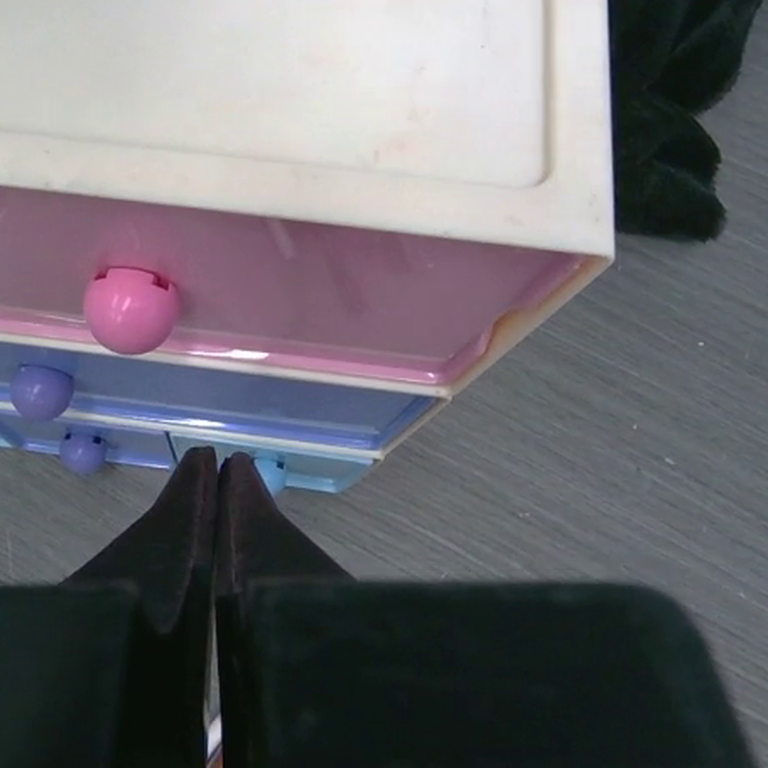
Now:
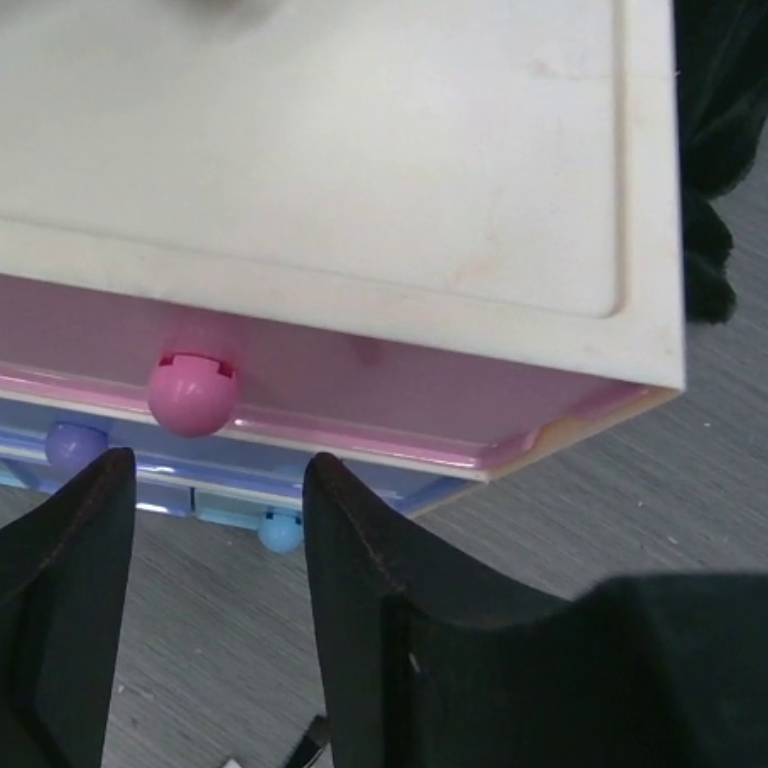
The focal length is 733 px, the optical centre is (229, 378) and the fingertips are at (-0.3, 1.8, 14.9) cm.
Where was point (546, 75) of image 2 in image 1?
out of view
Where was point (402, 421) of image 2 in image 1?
[358, 336]
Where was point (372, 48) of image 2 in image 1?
out of view
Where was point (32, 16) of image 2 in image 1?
out of view
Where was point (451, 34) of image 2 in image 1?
out of view
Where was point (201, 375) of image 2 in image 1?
[136, 288]
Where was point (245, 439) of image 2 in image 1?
[203, 366]
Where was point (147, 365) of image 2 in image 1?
[84, 282]
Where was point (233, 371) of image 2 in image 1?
[170, 283]
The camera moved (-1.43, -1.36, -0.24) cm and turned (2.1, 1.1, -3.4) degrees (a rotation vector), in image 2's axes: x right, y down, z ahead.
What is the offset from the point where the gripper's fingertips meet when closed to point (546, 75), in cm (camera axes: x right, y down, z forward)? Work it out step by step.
Match in image 1: out of view, so can't triangulate
Depth: about 13.2 cm
Right of the camera = (x - centre x) * depth / focal length = (546 - 229) * 13.2 / 733 = 5.7 cm
Down from the camera = (y - centre y) * depth / focal length = (75 - 378) * 13.2 / 733 = -5.5 cm
Offset = (right, down, depth) - fingertips = (5.7, -5.5, 13.2) - (-0.3, 1.8, 14.9) = (6.0, -7.3, -1.7) cm
Between the fingers? no
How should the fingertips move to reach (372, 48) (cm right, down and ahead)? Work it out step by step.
Match in image 1: out of view, so can't triangulate
Depth: about 13.2 cm
Right of the camera = (x - centre x) * depth / focal length = (372 - 229) * 13.2 / 733 = 2.6 cm
Down from the camera = (y - centre y) * depth / focal length = (48 - 378) * 13.2 / 733 = -5.9 cm
Offset = (right, down, depth) - fingertips = (2.6, -5.9, 13.2) - (-0.3, 1.8, 14.9) = (2.9, -7.7, -1.7) cm
Between the fingers? no
